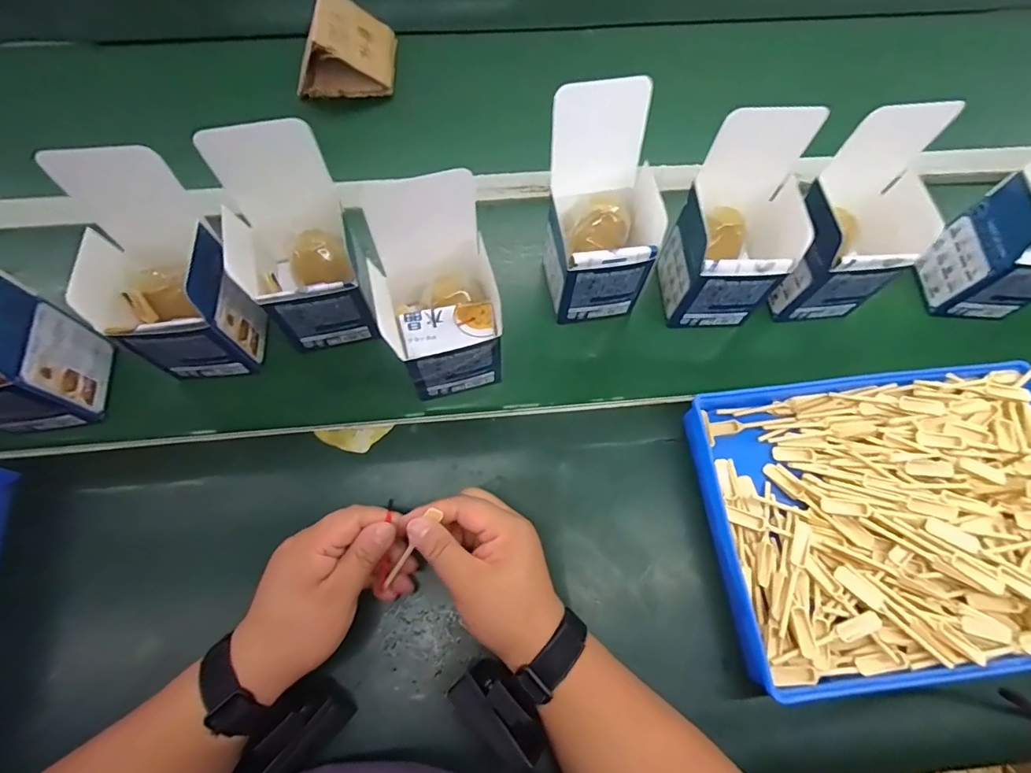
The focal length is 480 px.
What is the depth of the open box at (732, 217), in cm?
43.3
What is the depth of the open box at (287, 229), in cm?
40.9
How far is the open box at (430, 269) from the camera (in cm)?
39.4
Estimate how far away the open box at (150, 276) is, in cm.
39.9
